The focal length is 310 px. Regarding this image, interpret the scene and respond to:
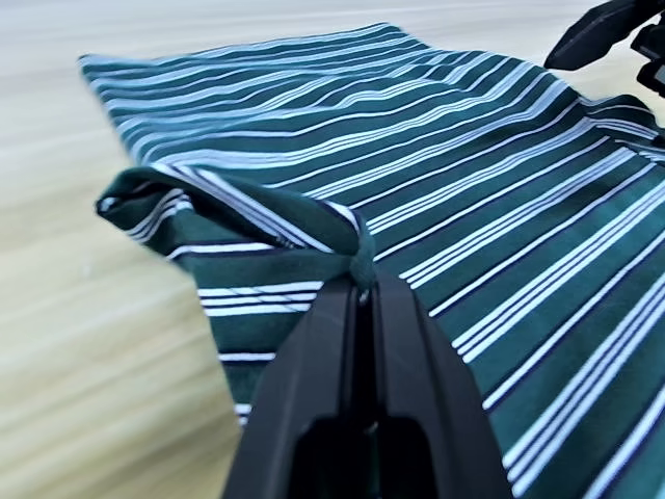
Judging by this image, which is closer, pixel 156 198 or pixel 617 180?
pixel 156 198

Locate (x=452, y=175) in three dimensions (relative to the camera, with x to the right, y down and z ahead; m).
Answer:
(0.071, -0.058, 0.199)

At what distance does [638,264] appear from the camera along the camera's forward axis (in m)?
0.168

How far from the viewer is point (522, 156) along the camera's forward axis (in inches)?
8.82

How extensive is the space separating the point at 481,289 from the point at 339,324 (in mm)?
100

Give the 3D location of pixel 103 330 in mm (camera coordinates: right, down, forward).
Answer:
(-95, 25, 126)

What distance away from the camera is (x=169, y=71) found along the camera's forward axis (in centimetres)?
24.0

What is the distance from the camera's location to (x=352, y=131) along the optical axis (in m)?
0.206

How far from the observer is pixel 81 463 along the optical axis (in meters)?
0.103

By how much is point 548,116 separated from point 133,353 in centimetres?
32.7

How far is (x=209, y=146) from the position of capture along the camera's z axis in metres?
0.182

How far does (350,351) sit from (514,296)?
0.370 feet

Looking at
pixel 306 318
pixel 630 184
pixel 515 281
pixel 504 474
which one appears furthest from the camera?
pixel 630 184

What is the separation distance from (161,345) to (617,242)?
237mm

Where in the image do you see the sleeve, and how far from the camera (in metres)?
(209, 203), 0.112 metres

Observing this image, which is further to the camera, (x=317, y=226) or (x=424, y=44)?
(x=424, y=44)

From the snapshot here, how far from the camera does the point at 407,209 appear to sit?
17.2 centimetres

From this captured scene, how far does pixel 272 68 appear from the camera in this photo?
258mm
